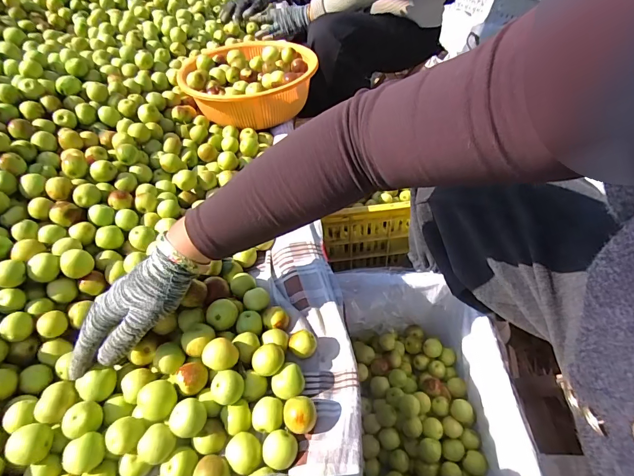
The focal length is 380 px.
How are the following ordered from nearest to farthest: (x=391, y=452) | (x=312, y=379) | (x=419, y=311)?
(x=312, y=379) < (x=391, y=452) < (x=419, y=311)

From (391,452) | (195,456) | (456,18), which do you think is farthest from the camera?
(456,18)

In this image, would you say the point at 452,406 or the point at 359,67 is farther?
the point at 359,67

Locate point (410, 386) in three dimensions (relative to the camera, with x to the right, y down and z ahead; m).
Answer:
(0.165, 0.262, 0.669)

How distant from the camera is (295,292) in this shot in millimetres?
497

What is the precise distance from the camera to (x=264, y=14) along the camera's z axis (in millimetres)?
1069

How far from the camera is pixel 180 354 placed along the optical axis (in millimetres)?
410

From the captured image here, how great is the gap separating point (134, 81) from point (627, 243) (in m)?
0.793

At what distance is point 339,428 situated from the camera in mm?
385

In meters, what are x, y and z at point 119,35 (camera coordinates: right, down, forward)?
(-0.457, -0.469, 0.867)

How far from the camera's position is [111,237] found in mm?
521

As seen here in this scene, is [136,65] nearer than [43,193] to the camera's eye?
No

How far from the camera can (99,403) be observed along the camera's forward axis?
0.392 meters

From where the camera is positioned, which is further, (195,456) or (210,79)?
(210,79)

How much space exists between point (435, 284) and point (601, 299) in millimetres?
432

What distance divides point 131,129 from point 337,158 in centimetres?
45.3

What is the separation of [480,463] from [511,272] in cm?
32.9

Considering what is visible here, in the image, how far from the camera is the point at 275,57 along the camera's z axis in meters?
0.778

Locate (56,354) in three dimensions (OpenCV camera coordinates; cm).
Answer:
(-30.2, 13.5, 44.5)

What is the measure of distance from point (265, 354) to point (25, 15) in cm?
102.7

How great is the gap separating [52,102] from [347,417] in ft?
2.177

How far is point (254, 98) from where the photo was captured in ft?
2.131

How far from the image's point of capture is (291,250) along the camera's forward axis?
0.527 meters
